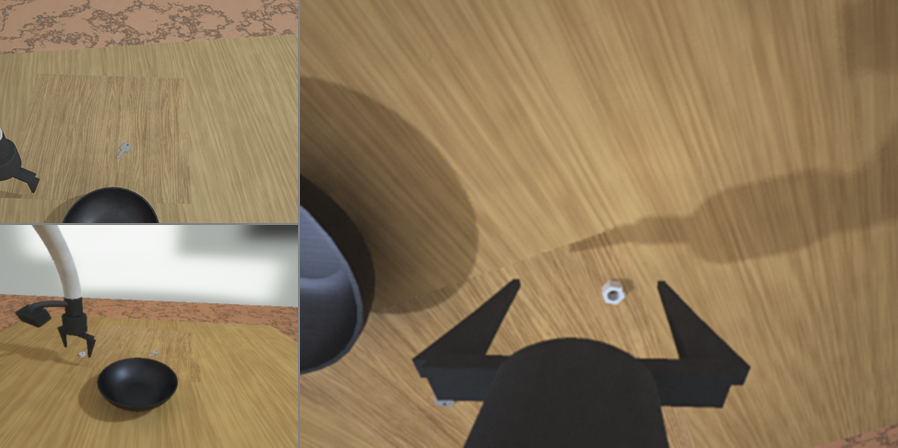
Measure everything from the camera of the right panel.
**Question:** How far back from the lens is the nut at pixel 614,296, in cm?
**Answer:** 17.8 cm

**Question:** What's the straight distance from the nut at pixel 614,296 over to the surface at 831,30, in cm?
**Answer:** 21.1 cm

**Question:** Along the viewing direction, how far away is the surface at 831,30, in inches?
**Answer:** 4.6 in

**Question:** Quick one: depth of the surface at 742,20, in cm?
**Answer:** 11.5 cm

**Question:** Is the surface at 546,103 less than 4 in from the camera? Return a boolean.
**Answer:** false

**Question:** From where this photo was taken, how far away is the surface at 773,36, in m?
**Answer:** 0.118 m

